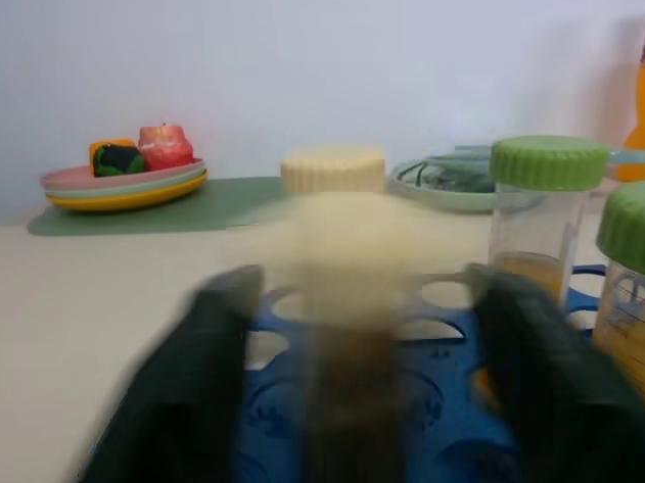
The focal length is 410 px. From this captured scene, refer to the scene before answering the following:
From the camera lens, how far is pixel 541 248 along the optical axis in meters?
0.135

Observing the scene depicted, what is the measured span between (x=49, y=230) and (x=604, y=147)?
1.690 feet

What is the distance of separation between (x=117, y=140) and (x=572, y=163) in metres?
0.595

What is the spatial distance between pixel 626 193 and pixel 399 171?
0.436 metres

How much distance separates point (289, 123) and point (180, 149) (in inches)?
6.05

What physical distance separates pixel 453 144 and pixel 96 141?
0.521 meters

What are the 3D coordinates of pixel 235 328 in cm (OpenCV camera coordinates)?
(-1.7, 1.7, 7.9)

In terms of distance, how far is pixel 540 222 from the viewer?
5.10 inches

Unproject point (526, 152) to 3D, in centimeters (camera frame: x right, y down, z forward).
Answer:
(6.1, -2.7, 12.0)

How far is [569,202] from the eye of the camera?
12.4 cm

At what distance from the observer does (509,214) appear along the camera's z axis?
0.131 meters

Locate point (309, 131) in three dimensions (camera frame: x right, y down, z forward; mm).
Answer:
(-19, -156, 575)

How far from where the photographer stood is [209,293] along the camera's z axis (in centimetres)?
8.4

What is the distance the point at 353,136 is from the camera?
574 mm

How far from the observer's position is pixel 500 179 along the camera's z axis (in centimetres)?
12.7

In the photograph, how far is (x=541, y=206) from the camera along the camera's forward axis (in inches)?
4.97

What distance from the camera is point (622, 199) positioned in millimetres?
96
